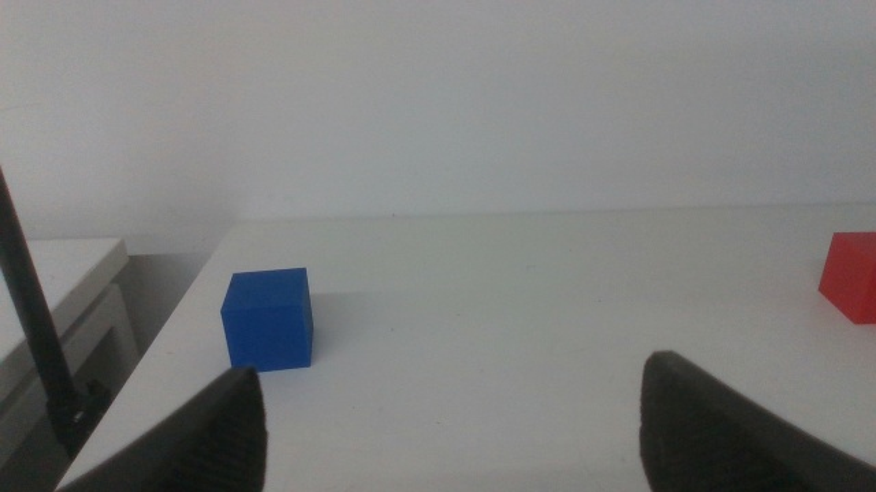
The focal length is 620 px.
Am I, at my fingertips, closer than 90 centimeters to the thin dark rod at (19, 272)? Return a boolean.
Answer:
true
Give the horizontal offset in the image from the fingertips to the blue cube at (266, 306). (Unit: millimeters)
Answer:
114 millimeters left
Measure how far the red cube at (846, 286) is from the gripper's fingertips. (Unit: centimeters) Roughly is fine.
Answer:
45 centimeters
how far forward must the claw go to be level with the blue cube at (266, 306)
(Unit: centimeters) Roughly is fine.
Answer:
26 centimeters
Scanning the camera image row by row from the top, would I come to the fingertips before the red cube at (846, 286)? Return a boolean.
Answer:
false
